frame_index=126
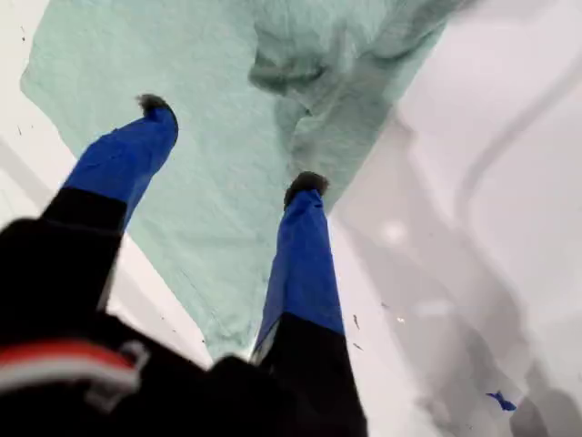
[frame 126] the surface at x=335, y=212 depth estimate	9.5 in
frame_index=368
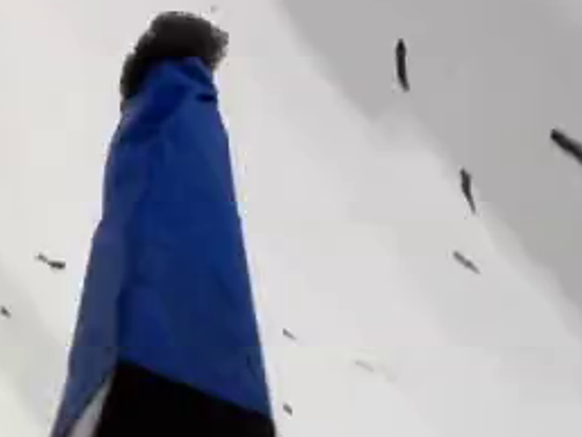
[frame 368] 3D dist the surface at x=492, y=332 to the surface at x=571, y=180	1.5 in
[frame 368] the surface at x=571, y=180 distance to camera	8.3 in
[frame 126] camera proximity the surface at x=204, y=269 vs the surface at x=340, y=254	the surface at x=340, y=254
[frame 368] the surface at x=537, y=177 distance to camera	8.4 in
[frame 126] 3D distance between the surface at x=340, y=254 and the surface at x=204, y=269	4.3 in
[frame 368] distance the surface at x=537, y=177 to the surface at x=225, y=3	2.8 in
